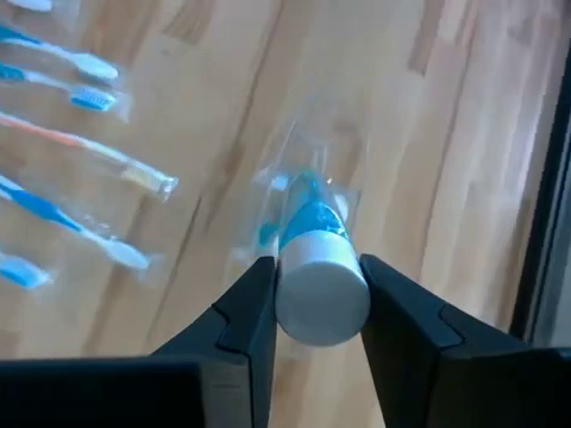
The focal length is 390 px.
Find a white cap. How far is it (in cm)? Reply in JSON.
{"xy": [324, 293], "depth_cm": 8.7}
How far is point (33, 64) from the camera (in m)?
0.291
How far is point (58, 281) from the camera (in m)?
0.293
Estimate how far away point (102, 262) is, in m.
0.302
